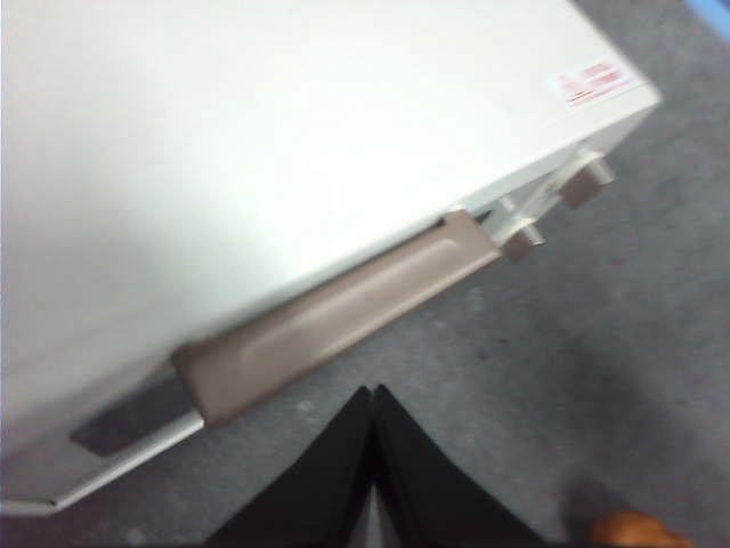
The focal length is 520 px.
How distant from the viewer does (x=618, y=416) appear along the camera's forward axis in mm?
423

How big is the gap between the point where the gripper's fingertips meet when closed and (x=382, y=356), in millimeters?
274

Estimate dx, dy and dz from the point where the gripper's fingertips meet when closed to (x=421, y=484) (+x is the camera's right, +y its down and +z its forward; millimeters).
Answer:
(6, 2, -45)

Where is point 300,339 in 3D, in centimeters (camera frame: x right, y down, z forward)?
(-2.6, 2.3, 18.3)

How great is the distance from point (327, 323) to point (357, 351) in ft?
0.683

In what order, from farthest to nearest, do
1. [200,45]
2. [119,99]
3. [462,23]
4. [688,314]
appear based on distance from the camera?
[688,314] → [462,23] → [200,45] → [119,99]

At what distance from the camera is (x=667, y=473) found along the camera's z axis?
41.3cm

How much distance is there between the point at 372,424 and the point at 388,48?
187 millimetres

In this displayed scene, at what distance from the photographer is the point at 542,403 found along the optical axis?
0.410 m

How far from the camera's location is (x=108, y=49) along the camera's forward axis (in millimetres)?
199

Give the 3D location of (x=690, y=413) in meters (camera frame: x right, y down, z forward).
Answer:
(0.268, 0.118, 0.442)

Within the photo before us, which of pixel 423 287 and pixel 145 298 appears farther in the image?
pixel 423 287

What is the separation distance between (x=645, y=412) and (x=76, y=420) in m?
0.416

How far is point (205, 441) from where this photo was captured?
33.9 centimetres

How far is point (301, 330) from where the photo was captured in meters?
0.184

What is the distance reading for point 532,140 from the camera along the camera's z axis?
23.4cm

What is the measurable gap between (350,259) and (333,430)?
102 millimetres

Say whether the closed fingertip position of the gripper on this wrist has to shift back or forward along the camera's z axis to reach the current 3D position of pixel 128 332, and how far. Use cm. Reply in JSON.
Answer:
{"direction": "forward", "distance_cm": 3.4}

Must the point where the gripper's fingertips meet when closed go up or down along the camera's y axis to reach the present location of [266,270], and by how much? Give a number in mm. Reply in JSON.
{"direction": "up", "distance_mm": 31}

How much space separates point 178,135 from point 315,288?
0.075m

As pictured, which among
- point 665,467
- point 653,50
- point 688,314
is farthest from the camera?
point 653,50

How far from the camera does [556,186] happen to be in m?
0.305

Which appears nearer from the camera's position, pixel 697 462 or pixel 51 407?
pixel 51 407

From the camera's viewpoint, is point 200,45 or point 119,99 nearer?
point 119,99

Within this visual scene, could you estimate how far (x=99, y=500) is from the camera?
1.018ft

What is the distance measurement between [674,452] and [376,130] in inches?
14.90

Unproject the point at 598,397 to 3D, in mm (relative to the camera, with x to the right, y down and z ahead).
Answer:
(183, 101, 425)
